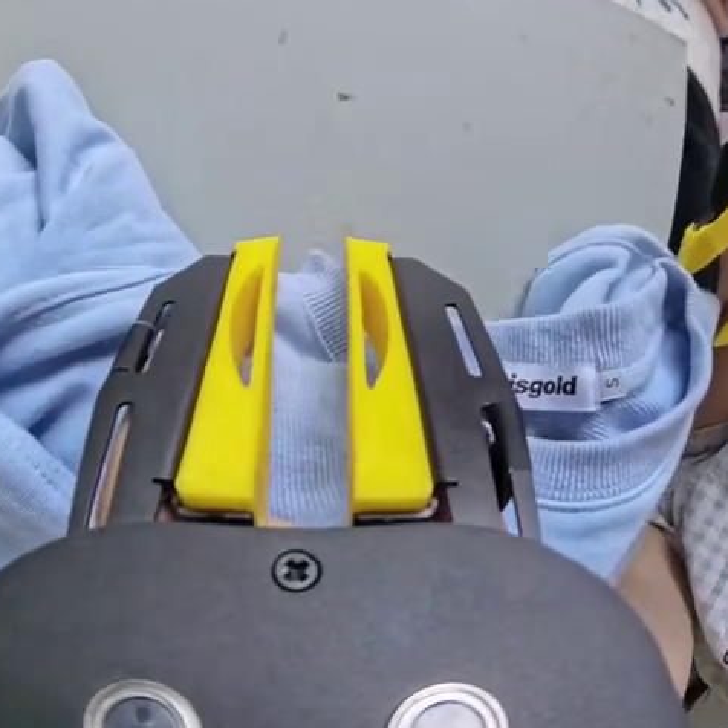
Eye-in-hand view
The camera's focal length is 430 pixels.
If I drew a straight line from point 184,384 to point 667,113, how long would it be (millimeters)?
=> 263 millimeters.
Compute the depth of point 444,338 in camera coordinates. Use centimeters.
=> 9.2 centimeters.
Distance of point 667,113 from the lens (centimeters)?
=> 17.8 centimeters.
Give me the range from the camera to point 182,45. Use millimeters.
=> 169 millimeters.
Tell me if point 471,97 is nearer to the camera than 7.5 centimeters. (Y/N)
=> N.
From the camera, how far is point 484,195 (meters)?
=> 0.178 meters.
